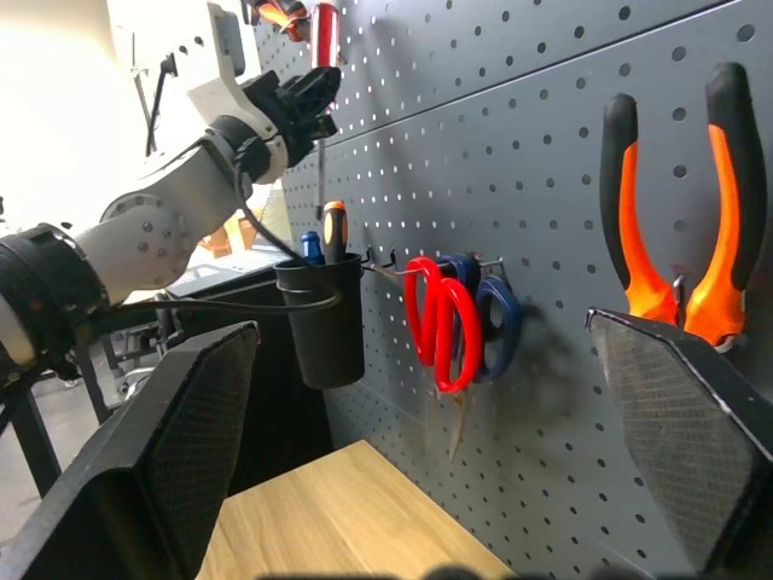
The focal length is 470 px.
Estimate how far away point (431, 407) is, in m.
0.462
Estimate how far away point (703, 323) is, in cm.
18.1
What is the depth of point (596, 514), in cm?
29.9
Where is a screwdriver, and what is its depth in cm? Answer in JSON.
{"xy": [336, 228], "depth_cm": 47.3}
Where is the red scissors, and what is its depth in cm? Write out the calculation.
Location: (447, 296)
Edge pixels: (427, 257), (461, 389)
Size in the image = √((461 − 427)² + (389 − 257)²) = 136 px
Real size ≈ 9.8 cm
Distance = focal length × real size / size in the image = 470 × 9.8 / 136 = 33.9 cm
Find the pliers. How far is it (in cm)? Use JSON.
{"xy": [632, 266], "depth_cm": 18.7}
